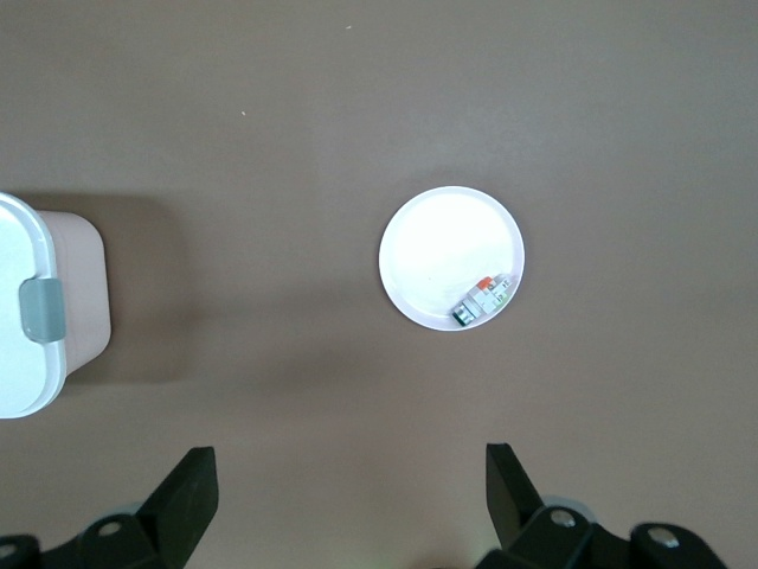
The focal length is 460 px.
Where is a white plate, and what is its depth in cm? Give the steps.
Location: (451, 237)
Endpoints: (379, 258), (524, 258)
Span in the image = 524 - 379 = 145 px
Real span ≈ 18.6 cm
Distance = focal length × real span / span in the image = 460 × 18.6 / 145 = 59.0 cm
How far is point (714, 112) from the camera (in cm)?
56.9
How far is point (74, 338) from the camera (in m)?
0.51
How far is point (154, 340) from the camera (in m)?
0.62
